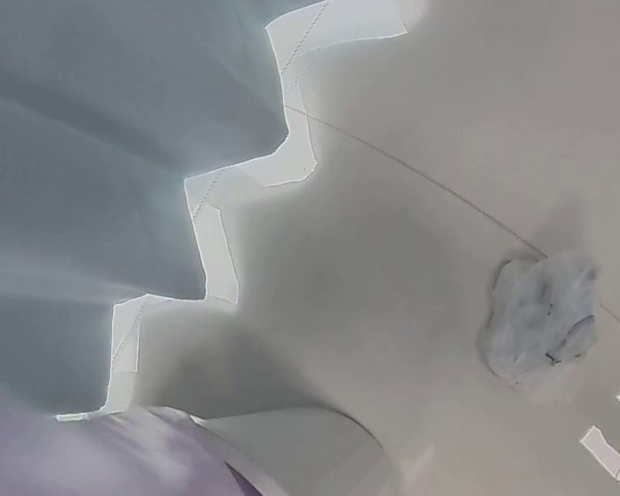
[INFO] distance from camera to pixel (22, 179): 25cm
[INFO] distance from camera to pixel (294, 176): 46cm
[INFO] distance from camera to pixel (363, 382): 39cm
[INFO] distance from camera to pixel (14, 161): 25cm
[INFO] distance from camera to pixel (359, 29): 46cm
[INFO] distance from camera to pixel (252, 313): 44cm
